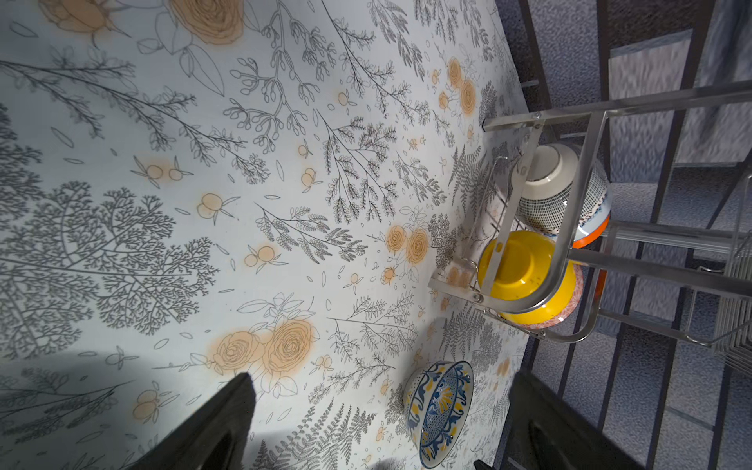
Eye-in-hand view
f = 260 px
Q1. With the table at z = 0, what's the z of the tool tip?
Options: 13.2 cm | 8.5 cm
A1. 13.2 cm

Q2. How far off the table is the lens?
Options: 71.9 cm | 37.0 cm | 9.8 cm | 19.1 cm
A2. 19.1 cm

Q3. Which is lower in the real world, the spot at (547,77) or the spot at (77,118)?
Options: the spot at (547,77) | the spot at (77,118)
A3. the spot at (77,118)

